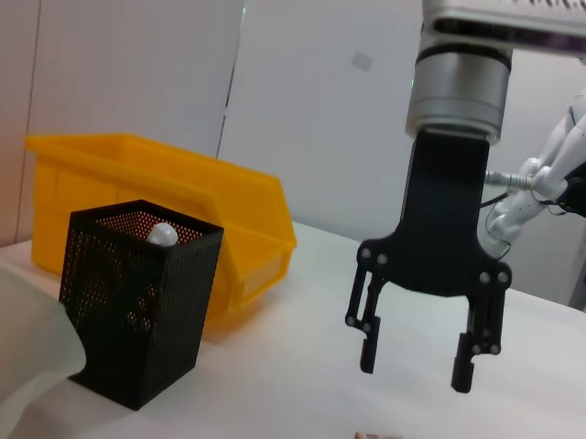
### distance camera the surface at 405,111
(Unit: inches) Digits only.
32.9

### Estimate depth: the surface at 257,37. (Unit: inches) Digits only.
34.3

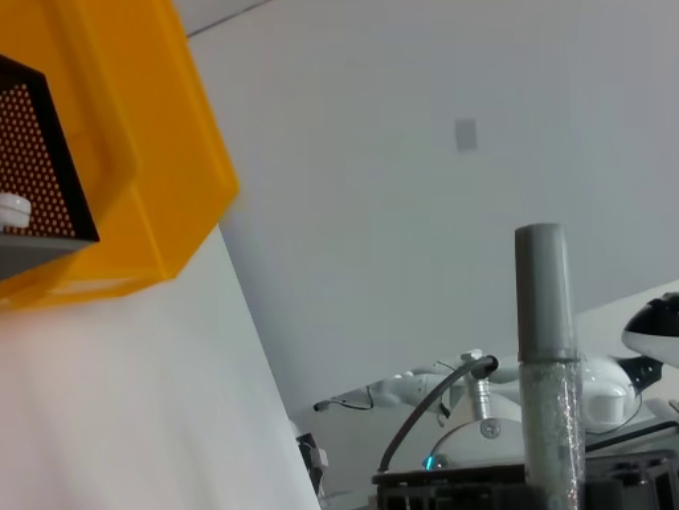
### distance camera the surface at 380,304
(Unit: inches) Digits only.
32.4

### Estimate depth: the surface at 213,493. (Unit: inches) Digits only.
22.9

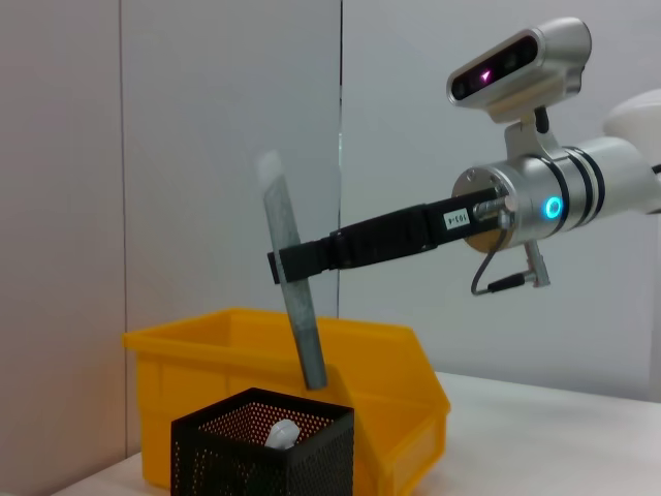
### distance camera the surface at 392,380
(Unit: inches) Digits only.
20.4

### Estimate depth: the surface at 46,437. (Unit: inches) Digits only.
19.1

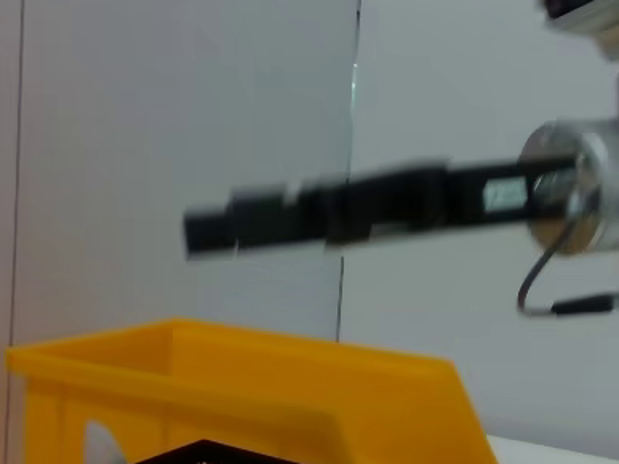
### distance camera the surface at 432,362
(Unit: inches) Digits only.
20.4

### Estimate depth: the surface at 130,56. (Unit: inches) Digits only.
24.5

